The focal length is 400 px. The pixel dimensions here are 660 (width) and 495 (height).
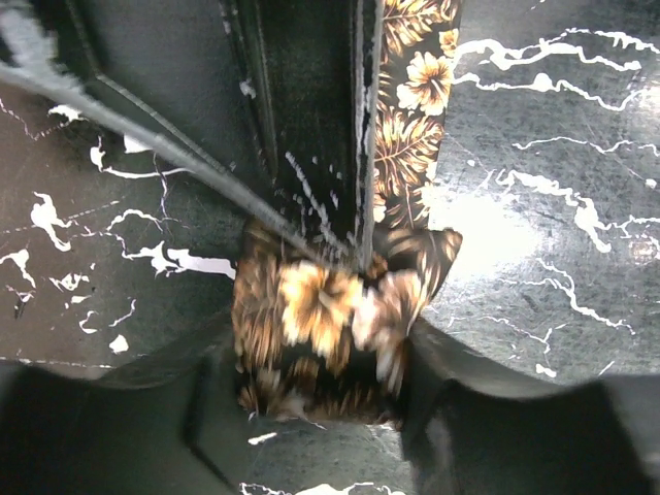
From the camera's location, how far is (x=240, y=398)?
10.1 centimetres

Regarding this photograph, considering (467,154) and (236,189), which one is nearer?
(236,189)

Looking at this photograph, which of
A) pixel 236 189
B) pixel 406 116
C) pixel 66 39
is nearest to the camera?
pixel 66 39

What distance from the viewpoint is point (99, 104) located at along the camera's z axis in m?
0.077

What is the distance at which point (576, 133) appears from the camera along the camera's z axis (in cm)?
15.9

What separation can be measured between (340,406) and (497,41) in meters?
0.148

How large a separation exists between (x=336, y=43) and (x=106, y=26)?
0.042 m

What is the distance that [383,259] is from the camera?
4.26 inches

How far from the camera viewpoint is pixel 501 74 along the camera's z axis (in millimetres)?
157

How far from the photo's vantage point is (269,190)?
0.311ft

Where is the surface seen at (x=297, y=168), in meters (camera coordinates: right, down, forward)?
(-0.008, -0.018, 0.090)

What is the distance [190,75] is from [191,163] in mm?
18

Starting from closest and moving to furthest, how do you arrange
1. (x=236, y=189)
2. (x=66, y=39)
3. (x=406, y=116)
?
(x=66, y=39) < (x=236, y=189) < (x=406, y=116)

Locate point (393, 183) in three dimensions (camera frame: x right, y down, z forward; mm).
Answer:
(23, -25, 149)

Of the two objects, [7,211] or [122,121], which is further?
[7,211]

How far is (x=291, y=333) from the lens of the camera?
0.102 meters

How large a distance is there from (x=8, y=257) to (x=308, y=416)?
0.130 metres

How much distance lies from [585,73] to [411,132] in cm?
7.8

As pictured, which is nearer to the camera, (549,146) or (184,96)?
(184,96)

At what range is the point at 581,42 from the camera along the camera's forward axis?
0.159m

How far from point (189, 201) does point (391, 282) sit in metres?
0.089

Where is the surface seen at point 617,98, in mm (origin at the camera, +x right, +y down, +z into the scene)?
(115, -61, 159)

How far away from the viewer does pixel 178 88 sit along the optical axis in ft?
0.262
